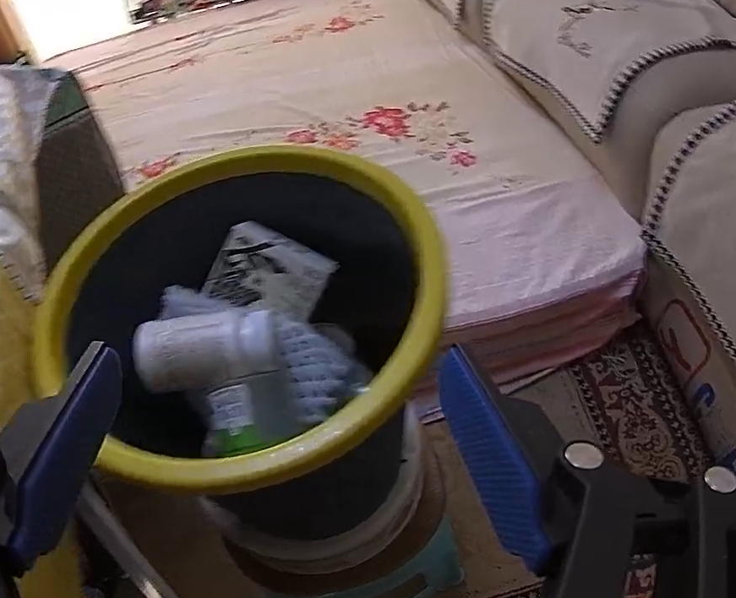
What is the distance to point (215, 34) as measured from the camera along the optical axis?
5.921 feet

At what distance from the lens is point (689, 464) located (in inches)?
31.14

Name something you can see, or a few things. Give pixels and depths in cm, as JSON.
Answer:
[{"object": "printed box", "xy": [267, 267], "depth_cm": 35.3}, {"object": "teal stool", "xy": [368, 592], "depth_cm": 49.4}, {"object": "pill bottle", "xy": [199, 343], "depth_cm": 30.2}, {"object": "netting", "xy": [318, 351], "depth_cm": 32.5}, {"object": "patterned rug", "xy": [622, 427], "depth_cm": 86.5}]

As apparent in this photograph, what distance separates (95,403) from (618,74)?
0.951 m

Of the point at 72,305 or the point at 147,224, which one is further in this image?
the point at 147,224

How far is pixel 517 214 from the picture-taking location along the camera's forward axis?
954mm

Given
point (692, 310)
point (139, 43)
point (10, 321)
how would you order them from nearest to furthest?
point (10, 321)
point (692, 310)
point (139, 43)

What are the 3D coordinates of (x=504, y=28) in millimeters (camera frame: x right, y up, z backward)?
(362, 648, -1135)

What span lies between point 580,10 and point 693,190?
504 millimetres

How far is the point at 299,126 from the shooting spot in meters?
1.255

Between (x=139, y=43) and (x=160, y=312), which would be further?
(x=139, y=43)

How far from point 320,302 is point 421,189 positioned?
69.4 centimetres

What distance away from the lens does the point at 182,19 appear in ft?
6.735

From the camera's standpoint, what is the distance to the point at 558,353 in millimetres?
931

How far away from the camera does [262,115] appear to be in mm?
1314

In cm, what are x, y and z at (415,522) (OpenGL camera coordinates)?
(5.4, -22.4, -48.7)

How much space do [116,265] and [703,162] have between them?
76.1 centimetres

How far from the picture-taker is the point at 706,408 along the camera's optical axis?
751 mm
